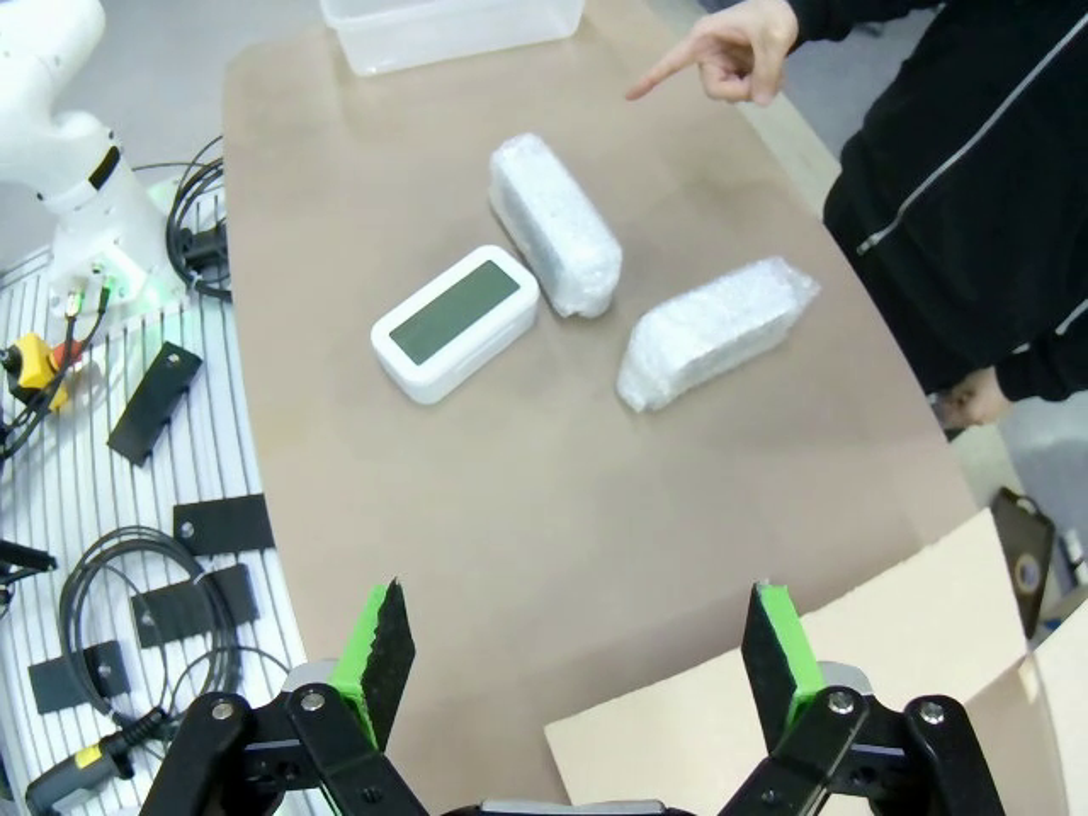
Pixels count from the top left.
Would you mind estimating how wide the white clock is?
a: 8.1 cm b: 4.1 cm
a
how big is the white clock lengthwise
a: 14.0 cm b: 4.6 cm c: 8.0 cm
a
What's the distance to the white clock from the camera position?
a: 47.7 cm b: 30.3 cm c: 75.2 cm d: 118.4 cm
a
